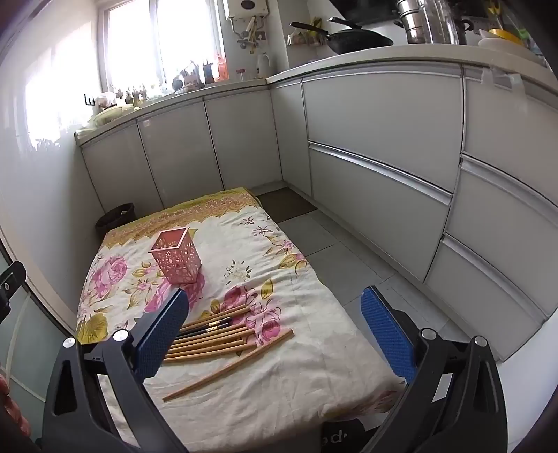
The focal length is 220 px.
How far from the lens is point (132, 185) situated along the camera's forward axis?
1059mm

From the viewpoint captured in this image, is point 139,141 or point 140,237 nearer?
point 140,237

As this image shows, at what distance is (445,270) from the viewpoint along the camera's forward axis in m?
0.477

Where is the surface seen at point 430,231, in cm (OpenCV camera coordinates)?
(44.8, 0.3, 50.3)

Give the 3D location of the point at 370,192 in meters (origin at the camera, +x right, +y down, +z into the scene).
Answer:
(0.340, -0.137, 0.712)

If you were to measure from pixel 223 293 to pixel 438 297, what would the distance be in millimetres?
639

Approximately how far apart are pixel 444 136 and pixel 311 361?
1.816 feet

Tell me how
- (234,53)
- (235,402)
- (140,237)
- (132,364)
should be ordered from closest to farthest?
(132,364) → (235,402) → (140,237) → (234,53)

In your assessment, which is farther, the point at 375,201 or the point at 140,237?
the point at 375,201

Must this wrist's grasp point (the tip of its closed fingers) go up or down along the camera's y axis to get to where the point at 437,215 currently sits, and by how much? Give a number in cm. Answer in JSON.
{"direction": "up", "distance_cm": 7.8}

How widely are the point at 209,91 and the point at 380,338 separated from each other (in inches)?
51.36

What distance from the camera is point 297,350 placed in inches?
11.11

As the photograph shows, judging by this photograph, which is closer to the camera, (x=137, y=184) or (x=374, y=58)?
(x=374, y=58)

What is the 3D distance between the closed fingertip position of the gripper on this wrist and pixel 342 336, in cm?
22.3

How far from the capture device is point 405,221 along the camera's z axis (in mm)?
593

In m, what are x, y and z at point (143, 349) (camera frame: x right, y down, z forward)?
(-0.052, 0.046, 0.063)

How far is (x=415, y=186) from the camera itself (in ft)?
1.677

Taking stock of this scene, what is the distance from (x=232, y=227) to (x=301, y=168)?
2.305 ft

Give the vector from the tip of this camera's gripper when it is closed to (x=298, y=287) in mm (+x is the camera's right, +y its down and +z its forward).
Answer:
(42, 68, 258)

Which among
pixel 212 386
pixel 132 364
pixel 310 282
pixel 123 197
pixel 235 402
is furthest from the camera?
pixel 123 197

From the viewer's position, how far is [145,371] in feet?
0.197

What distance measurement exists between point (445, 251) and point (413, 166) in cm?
25.9

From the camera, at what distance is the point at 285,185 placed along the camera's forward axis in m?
1.501

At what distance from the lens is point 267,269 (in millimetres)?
441

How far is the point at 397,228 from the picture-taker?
638 mm

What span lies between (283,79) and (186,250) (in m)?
0.997

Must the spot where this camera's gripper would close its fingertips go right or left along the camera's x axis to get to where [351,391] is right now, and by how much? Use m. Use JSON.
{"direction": "right", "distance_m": 0.099}
